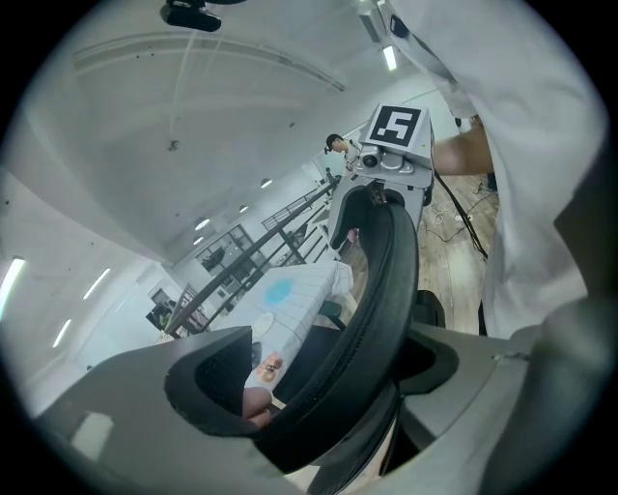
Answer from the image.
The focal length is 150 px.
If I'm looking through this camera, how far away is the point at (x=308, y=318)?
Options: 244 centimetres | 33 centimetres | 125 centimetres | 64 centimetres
64 centimetres
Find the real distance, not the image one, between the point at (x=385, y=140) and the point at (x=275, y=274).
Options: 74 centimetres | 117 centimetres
117 centimetres
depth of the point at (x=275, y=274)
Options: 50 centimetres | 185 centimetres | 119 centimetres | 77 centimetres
119 centimetres
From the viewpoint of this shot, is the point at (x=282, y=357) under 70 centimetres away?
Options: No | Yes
Yes
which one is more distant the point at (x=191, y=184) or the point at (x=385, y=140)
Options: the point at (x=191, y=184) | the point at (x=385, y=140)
the point at (x=191, y=184)
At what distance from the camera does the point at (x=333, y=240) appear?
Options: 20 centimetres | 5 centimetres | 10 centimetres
20 centimetres
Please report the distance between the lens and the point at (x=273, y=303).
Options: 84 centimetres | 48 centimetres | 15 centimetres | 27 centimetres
84 centimetres
